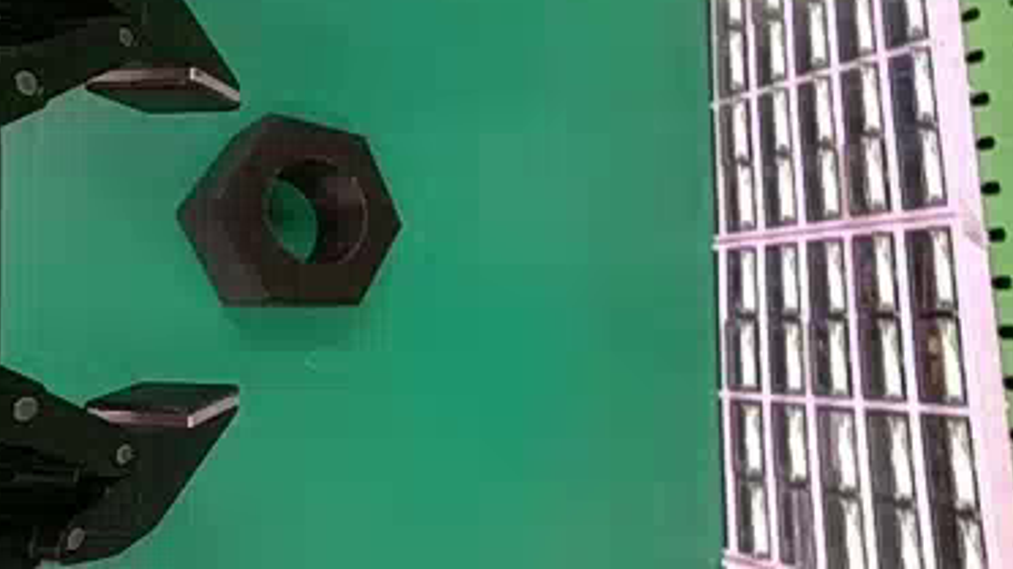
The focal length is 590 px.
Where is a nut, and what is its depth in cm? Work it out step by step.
Location: (232, 243)
Edges: (178, 210), (396, 210)
Size in the image = 396 - 178 = 218 px
Physical size: about 10.0 cm
Distance = focal length * physical size / size in the image = 590 * 10.0 / 218 = 27.1 cm
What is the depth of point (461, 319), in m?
0.400
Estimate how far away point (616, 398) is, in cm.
51.3
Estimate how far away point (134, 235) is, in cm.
26.8
